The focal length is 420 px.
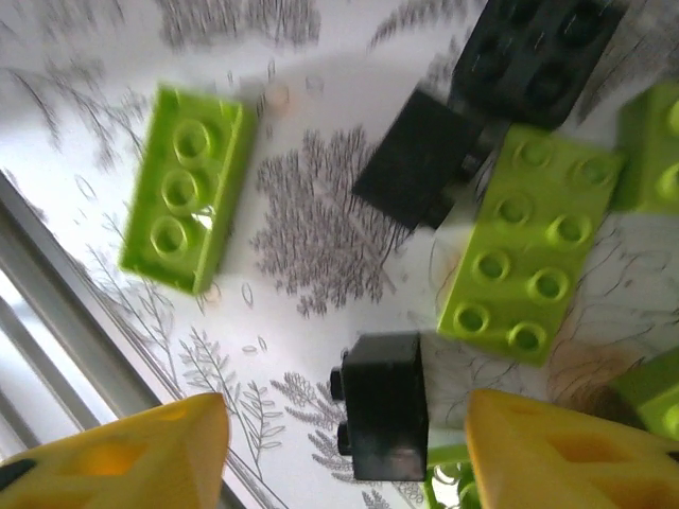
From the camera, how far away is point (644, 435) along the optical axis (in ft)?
0.22

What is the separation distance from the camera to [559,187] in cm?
11.2

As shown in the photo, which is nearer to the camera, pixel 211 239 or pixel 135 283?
pixel 211 239

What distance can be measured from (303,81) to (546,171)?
8.0cm

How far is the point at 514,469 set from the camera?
0.230ft

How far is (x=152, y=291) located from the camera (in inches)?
6.02

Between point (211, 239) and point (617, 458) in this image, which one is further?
point (211, 239)

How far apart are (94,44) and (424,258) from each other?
0.14 m

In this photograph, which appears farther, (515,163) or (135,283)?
(135,283)

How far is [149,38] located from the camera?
14.7 cm

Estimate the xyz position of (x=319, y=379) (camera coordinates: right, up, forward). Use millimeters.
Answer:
(-8, -43, 142)

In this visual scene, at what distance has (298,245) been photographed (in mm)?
141

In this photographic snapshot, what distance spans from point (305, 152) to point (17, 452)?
0.17 m

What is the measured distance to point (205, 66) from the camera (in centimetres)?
14.3

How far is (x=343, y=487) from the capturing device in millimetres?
143

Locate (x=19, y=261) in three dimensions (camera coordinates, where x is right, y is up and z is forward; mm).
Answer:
(-130, -3, 165)

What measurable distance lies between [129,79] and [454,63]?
0.11 m
